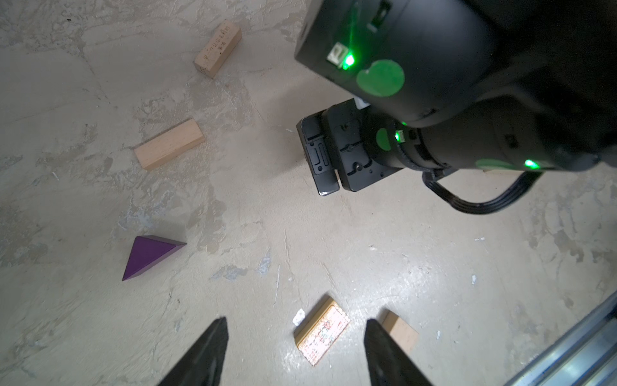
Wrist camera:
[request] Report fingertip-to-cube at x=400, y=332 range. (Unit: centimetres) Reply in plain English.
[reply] Distance is 21.0 centimetres.
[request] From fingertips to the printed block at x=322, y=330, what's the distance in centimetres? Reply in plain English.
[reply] It's 17.2 centimetres.
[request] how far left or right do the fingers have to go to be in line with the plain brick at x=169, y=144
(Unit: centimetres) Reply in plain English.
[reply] About 14.6 centimetres left.
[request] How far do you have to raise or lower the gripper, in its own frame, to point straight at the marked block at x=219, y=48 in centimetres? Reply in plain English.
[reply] It's 11.1 centimetres up.
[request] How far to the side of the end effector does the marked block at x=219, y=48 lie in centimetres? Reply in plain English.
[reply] Approximately 9.7 centimetres left.
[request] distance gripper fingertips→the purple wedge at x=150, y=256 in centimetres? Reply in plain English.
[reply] Something like 19.1 centimetres.
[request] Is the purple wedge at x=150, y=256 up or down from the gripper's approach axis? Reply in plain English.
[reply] Move down.
